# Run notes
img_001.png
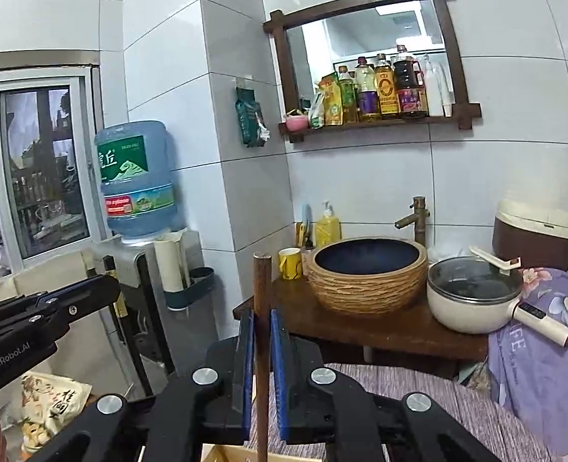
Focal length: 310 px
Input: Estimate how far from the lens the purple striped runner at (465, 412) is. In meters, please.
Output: 0.437 m
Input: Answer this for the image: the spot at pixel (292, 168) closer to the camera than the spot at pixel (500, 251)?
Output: No
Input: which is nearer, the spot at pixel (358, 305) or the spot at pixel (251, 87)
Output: The spot at pixel (358, 305)
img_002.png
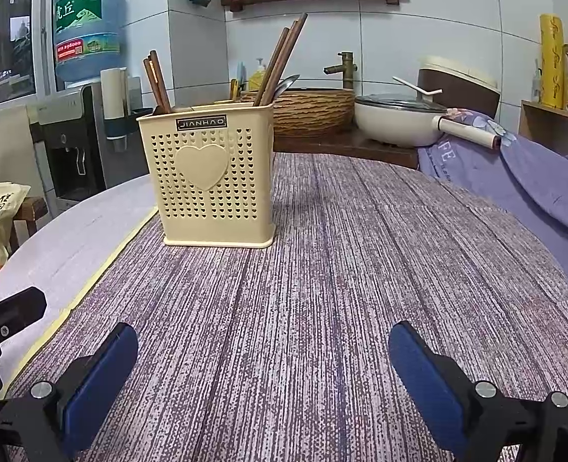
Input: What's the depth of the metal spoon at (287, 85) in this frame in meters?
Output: 0.301 m
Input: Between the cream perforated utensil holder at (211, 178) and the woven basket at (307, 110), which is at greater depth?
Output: The woven basket
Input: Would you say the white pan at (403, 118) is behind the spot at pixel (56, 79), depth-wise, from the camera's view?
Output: No
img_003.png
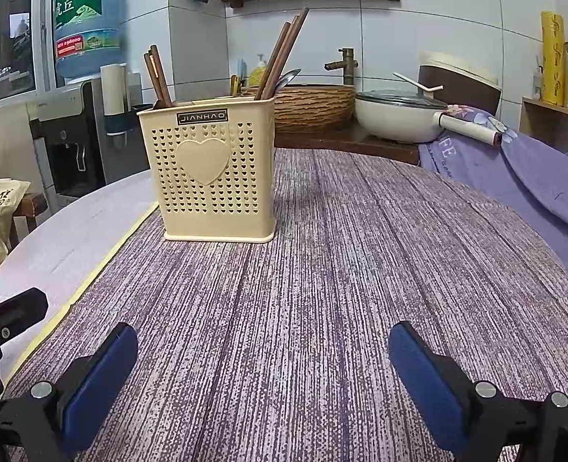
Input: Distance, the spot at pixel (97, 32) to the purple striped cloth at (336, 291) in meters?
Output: 1.084 m
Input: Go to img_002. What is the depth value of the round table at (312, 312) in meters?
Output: 0.253 m
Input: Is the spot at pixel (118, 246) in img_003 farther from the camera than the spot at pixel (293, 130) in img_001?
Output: No
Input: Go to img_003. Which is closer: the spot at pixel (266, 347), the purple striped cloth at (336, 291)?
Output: The spot at pixel (266, 347)
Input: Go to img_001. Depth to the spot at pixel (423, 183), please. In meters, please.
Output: 1.025 m
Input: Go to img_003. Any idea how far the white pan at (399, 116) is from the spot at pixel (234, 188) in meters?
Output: 0.598 m
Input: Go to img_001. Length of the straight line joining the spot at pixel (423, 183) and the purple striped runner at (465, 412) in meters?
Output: 0.787 m
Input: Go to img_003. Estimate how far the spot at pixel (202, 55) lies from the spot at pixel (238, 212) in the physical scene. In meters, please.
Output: 1.013 m
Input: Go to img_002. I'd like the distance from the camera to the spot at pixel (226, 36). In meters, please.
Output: 1.177 m
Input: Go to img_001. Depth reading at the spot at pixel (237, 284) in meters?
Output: 1.053 m
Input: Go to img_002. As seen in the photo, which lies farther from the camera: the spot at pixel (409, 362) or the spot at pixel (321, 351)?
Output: The spot at pixel (321, 351)
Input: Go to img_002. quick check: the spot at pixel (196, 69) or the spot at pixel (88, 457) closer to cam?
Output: The spot at pixel (88, 457)
